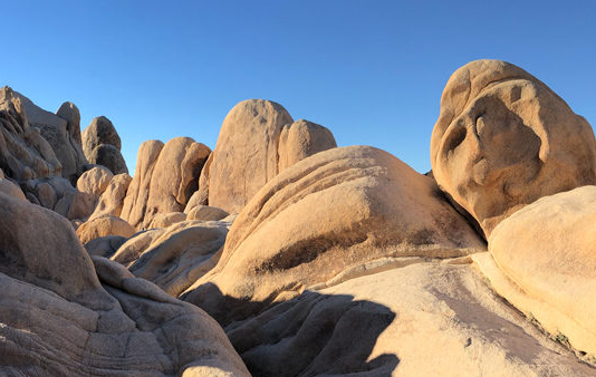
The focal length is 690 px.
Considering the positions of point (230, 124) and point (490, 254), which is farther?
point (230, 124)

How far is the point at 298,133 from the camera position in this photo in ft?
67.5

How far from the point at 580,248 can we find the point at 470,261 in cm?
245

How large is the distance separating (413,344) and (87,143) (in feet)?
149

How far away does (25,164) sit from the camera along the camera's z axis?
120ft

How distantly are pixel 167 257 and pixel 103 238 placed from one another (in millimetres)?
4645

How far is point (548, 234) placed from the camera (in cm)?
871

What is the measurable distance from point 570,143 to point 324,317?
15.7ft

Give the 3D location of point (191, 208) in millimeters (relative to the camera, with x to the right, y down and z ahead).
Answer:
(-3506, 690, 23848)

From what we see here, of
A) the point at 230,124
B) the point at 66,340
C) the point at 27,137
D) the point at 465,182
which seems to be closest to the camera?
the point at 66,340

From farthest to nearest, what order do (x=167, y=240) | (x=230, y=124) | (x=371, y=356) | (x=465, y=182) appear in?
(x=230, y=124)
(x=167, y=240)
(x=465, y=182)
(x=371, y=356)

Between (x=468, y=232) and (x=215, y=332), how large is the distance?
17.1 feet

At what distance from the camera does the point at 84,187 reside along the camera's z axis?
35.0 metres

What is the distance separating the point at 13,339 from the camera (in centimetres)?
642

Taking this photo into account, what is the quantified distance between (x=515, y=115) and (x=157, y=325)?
21.0 ft

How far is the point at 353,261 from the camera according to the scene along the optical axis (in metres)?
10.9

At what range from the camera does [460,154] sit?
438 inches

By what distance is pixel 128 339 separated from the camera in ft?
24.5

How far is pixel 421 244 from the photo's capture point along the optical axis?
11.0m

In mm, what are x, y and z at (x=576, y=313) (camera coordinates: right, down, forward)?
(3338, 1495, 7882)

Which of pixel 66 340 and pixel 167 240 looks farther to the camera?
pixel 167 240

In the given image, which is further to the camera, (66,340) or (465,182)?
(465,182)

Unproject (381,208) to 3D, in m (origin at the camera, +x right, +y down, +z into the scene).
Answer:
(1.34, 0.31, 11.08)
